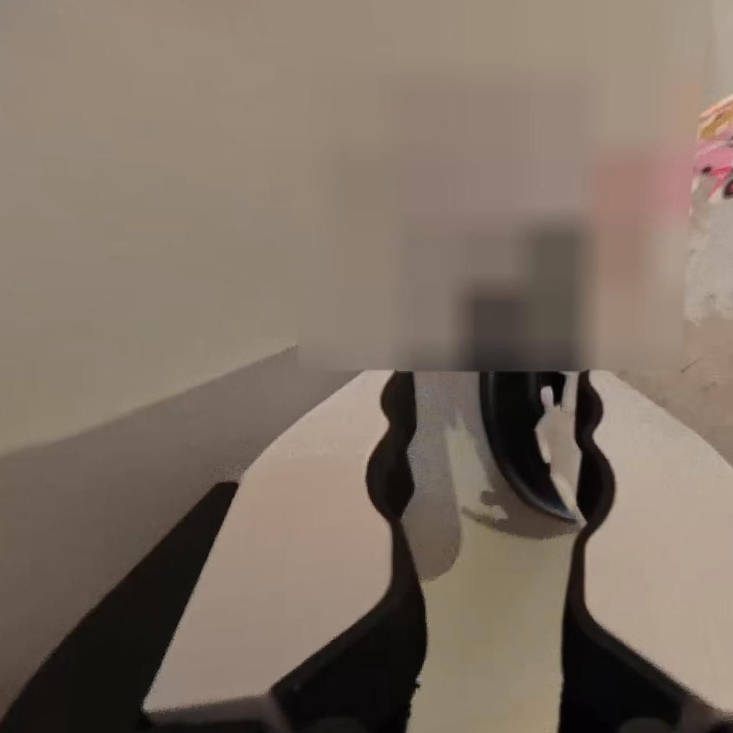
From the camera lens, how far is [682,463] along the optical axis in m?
0.09

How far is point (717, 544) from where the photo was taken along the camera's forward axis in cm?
7.0

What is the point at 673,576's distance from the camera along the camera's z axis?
0.220 ft

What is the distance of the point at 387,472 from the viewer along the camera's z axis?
0.10m

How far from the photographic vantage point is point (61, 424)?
0.12 m

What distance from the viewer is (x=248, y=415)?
0.444 ft

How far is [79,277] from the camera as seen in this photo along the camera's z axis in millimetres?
124

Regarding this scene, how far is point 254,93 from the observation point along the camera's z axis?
0.459 feet

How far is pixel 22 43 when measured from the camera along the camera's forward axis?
0.404 ft
